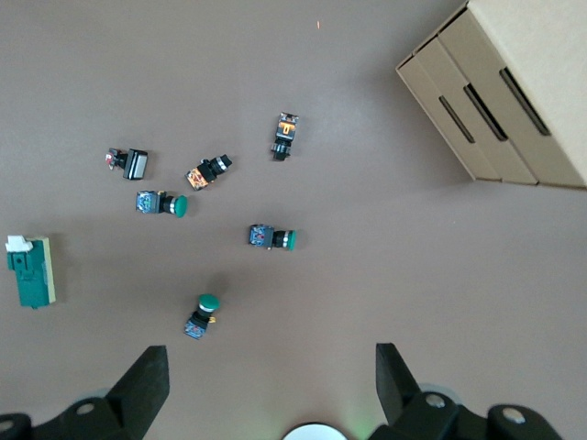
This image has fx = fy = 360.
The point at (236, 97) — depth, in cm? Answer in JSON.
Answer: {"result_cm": 60.1}
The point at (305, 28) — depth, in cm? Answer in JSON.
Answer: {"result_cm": 58.4}
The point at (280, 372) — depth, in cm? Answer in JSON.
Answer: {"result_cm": 68.7}
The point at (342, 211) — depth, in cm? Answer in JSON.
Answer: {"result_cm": 63.6}
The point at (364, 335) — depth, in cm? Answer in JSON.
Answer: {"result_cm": 67.6}
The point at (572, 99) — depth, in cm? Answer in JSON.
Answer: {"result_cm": 36.2}
